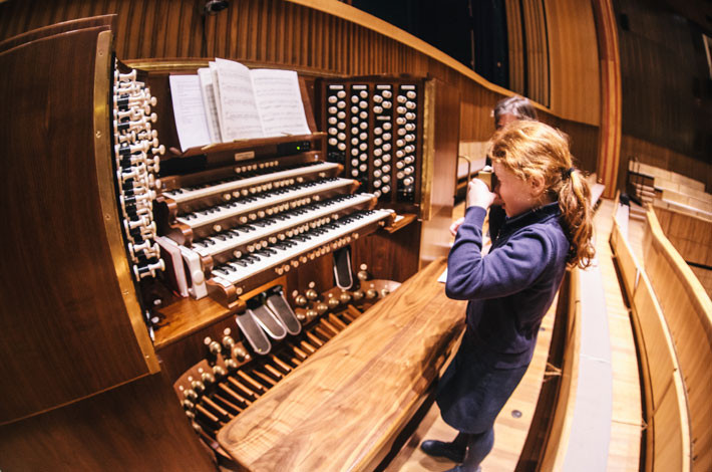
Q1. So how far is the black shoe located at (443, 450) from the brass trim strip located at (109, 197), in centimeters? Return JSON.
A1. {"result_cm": 157.8}

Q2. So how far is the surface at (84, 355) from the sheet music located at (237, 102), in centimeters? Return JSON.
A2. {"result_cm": 113.7}

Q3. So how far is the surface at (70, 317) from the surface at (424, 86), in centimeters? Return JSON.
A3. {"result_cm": 199.7}

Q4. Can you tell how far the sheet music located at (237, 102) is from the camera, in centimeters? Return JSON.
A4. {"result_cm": 185.7}

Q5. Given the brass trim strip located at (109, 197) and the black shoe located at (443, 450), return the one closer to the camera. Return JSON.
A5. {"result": "brass trim strip"}

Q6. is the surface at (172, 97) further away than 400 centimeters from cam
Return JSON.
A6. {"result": false}

